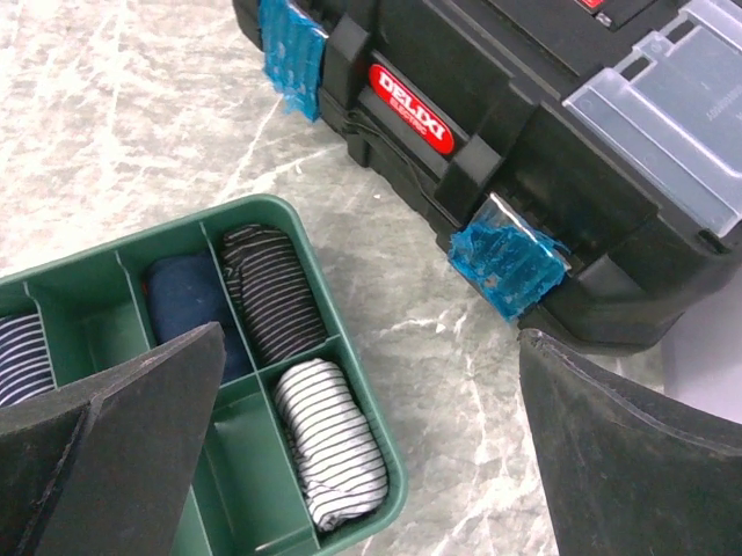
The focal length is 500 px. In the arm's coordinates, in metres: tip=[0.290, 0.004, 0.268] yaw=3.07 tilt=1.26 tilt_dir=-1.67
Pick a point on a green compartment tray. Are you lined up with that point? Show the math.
Green compartment tray: at (246, 516)
Going straight down, the gripper lands at: (357, 416)
Error right in the picture ≈ -0.078 m
Error up in the picture ≈ -0.064 m
Picture right, in the arm's axes = (cos(yaw), sin(yaw)) = (cos(3.07), sin(3.07)) = (-0.997, 0.072)
Picture up, in the arm's axes = (-sin(yaw), cos(yaw)) = (-0.072, -0.997)
Move = error right × picture right + error up × picture up = -0.078 × (-0.997, 0.072) + (-0.064) × (-0.072, -0.997) = (0.082, 0.058) m
New position = tip + move = (0.290, 0.004) + (0.082, 0.058) = (0.372, 0.062) m
Distance to move = √(0.082² + 0.058²) = 0.100 m
Lined up (within 0.02 m)? 0.100 ≥ 0.02, so no
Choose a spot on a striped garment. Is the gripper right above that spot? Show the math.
Striped garment: at (342, 469)
Going straight down, the gripper lands at: (357, 416)
Error right in the picture ≈ -0.009 m
Error up in the picture ≈ -0.034 m
Picture right, in the arm's axes = (cos(yaw), sin(yaw)) = (cos(3.07), sin(3.07)) = (-0.997, 0.072)
Picture up, in the arm's axes = (-sin(yaw), cos(yaw)) = (-0.072, -0.997)
Move = error right × picture right + error up × picture up = -0.009 × (-0.997, 0.072) + (-0.034) × (-0.072, -0.997) = (0.011, 0.033) m
New position = tip + move = (0.290, 0.004) + (0.011, 0.033) = (0.301, 0.037) m
Distance to move = √(0.011² + 0.033²) = 0.035 m
Lined up (within 0.02 m)? 0.035 ≥ 0.02, so no
